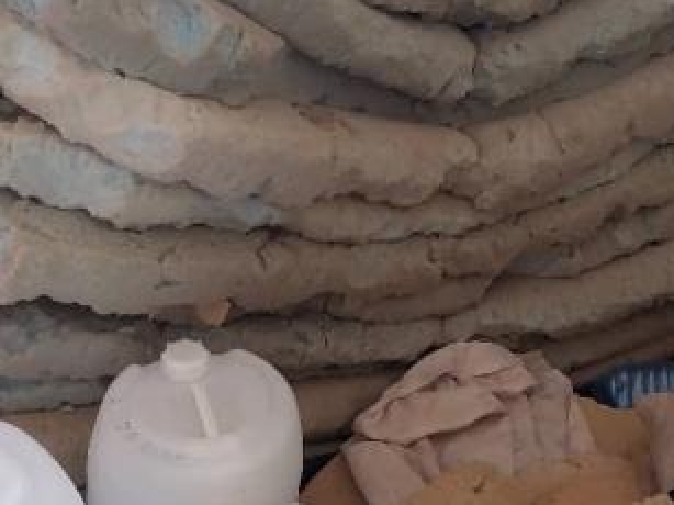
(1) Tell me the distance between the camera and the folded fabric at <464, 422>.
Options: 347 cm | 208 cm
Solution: 347 cm
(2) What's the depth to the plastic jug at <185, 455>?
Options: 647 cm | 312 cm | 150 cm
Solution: 312 cm
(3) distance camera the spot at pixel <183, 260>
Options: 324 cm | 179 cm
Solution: 324 cm
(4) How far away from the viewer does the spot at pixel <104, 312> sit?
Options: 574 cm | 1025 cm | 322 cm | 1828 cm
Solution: 322 cm
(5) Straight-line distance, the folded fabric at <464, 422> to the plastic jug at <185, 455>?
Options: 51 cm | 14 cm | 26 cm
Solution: 51 cm
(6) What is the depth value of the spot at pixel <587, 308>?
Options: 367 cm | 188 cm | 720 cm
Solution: 367 cm
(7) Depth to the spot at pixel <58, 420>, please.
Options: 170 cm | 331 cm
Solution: 331 cm
